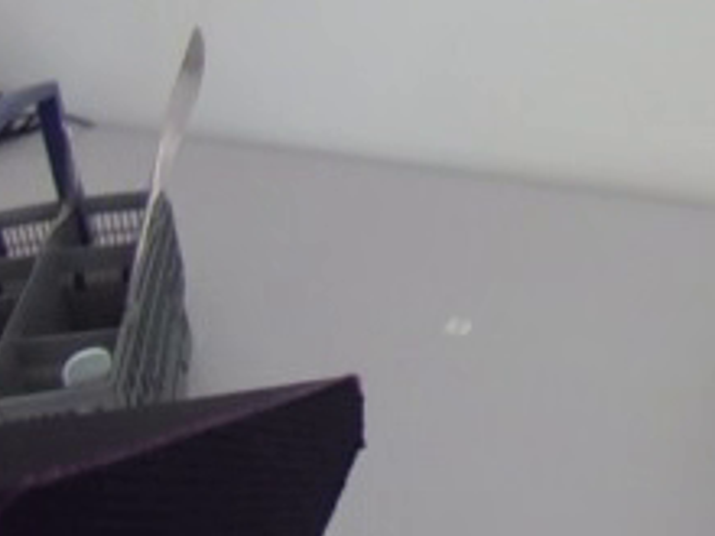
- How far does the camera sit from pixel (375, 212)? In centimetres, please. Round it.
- About 72cm.
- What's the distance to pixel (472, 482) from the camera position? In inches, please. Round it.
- It's 16in away.
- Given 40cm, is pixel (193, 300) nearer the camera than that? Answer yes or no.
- no
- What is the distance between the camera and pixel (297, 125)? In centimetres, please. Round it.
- I'd say 88cm.
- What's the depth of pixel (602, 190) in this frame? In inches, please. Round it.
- The depth is 29in.
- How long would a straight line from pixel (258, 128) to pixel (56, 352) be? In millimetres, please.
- 579mm
